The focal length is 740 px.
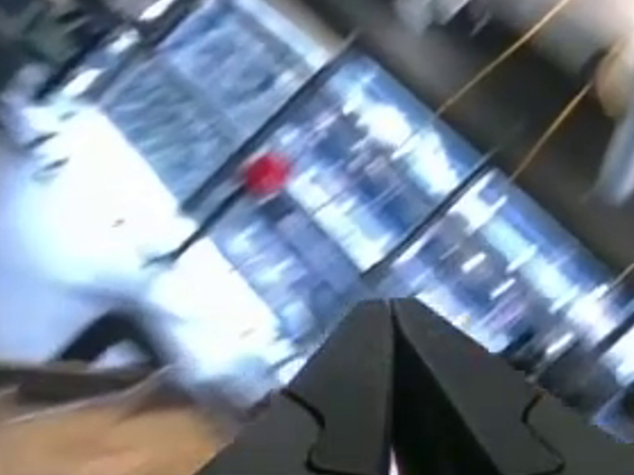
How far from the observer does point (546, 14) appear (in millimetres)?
4265

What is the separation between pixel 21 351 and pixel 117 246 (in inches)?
70.90

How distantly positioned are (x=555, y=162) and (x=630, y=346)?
1.132 m

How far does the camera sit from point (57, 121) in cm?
468.3

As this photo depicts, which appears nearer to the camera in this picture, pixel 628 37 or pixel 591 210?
pixel 628 37

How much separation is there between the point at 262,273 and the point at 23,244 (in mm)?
1619

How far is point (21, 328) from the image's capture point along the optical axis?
266.4 cm

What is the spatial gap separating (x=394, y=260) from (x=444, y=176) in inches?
23.50

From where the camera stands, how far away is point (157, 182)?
187.62 inches

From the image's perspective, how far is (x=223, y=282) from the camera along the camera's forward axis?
459.7 cm

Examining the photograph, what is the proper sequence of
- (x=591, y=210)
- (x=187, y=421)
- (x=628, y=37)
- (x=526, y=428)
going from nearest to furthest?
1. (x=526, y=428)
2. (x=187, y=421)
3. (x=628, y=37)
4. (x=591, y=210)

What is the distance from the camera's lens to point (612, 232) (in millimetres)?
4225

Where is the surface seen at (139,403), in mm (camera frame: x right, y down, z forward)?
(-162, 151, 686)

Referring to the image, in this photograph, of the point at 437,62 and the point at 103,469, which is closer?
the point at 103,469

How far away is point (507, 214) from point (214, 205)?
1.804 meters

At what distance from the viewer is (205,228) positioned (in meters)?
4.663

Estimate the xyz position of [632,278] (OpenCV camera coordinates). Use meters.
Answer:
(1.795, 0.229, 4.161)

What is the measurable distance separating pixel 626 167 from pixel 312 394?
4069 mm

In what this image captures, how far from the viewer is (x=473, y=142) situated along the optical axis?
14.653ft

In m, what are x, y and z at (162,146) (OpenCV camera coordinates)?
(-1.002, -0.596, 4.797)

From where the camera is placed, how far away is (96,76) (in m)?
4.915

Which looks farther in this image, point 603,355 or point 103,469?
point 603,355

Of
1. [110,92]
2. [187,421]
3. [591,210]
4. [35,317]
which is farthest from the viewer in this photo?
[110,92]
